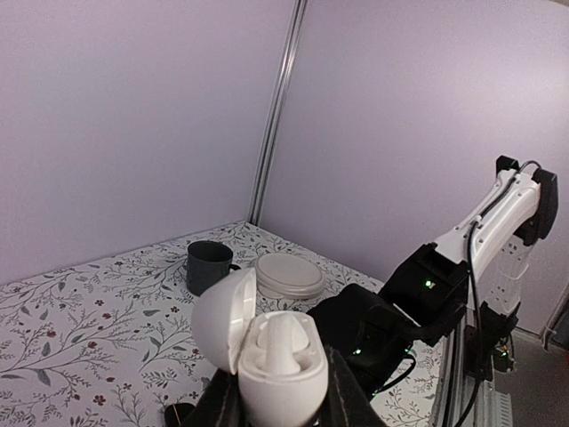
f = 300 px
the dark cup depth (from camera): 54 centimeters
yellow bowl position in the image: No yellow bowl in view
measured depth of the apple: No apple in view
distance between point 247,204 and the round white dish near 288,276: 41 centimeters
